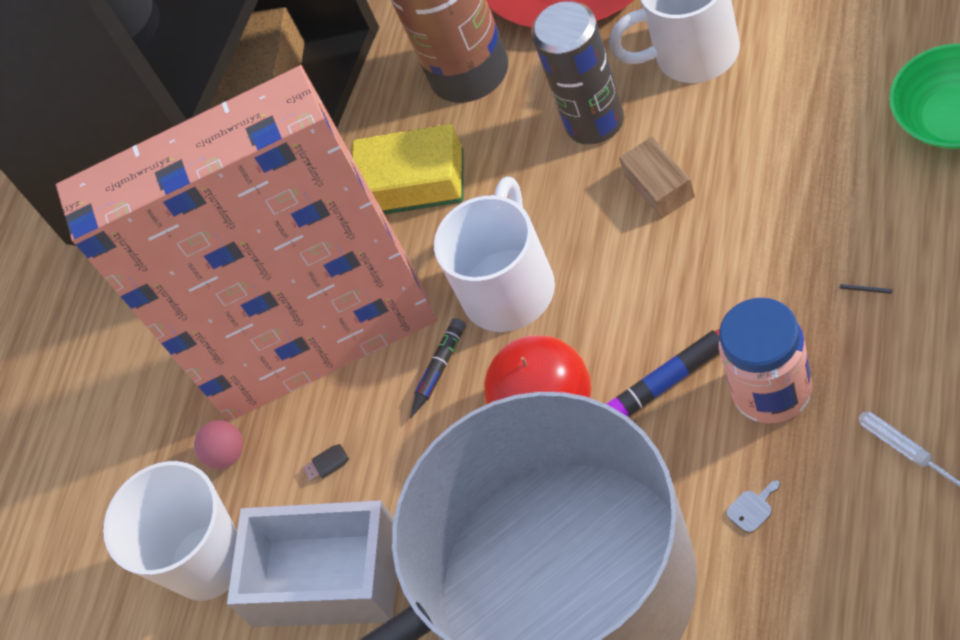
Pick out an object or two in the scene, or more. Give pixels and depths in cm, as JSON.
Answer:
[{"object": "marker", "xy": [667, 374], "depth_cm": 126.0}]

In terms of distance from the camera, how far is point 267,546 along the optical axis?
128.6 centimetres

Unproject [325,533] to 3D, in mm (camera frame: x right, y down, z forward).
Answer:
(-121, 167, 1275)

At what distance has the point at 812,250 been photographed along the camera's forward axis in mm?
1303

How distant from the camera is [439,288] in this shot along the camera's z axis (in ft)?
4.524

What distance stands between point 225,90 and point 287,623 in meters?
0.496

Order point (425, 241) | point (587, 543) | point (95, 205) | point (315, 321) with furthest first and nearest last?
point (425, 241) → point (315, 321) → point (587, 543) → point (95, 205)

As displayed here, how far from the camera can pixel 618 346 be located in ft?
4.281

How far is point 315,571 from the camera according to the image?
4.168 ft

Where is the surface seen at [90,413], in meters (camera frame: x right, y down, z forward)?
(-0.336, 0.081, 1.408)

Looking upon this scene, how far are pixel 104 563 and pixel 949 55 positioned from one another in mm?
804

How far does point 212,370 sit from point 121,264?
0.162 metres

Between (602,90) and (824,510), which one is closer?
(824,510)

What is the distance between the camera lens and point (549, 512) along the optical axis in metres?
1.242

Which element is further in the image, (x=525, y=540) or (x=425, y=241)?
(x=425, y=241)

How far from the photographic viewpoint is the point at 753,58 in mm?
1415

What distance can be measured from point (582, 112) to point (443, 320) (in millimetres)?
210

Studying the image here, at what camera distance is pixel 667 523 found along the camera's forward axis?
1.213 m
